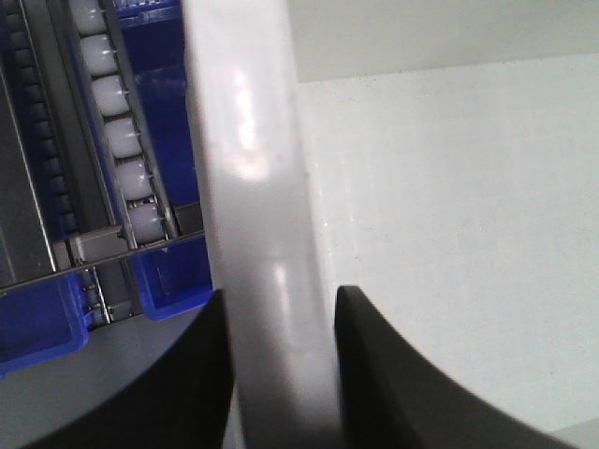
(1) Which of these two is further from the camera: point (x=256, y=84), point (x=574, y=50)?
Solution: Point (x=574, y=50) lies farther out.
(2) Which of these two is further from the camera: point (x=210, y=95), point (x=447, y=144)?
Solution: Point (x=447, y=144) lies farther out.
(3) Which of these two is further from the camera: point (x=248, y=100), point (x=381, y=112)?
Solution: Point (x=381, y=112) lies farther out.
(4) Find the real distance, not the image one, between point (x=574, y=50) and point (x=381, y=112). A rough figure will do.
Solution: It comes to 14 cm.
(5) What distance is point (x=282, y=212) from the camera at? A rough figure will do.
Solution: 8 cm or so.
